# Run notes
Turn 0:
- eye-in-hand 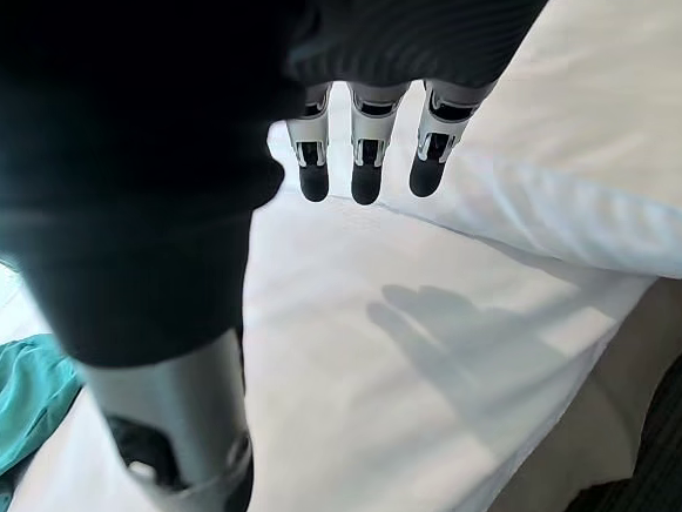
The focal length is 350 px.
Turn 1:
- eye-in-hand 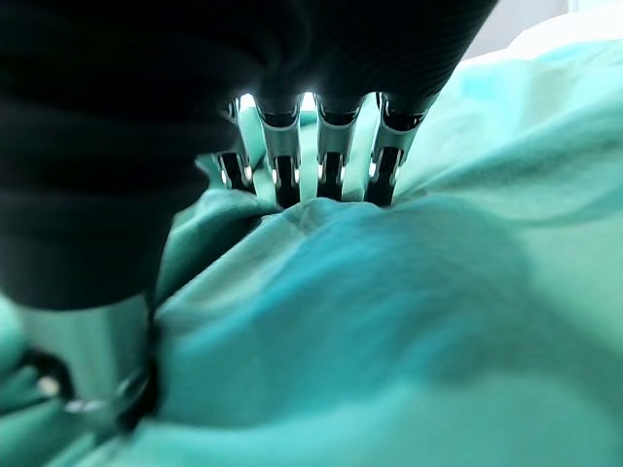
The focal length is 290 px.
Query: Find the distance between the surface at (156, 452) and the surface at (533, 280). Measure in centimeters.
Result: 10.6
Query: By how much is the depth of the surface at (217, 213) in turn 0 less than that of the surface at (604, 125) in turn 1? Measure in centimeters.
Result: 5.1
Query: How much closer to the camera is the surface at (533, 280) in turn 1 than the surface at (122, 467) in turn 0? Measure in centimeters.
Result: 14.3
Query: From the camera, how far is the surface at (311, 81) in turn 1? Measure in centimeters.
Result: 7.8
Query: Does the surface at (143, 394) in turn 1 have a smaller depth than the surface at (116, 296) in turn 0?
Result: Nope.
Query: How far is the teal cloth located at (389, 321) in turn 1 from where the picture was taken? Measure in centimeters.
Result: 7.8
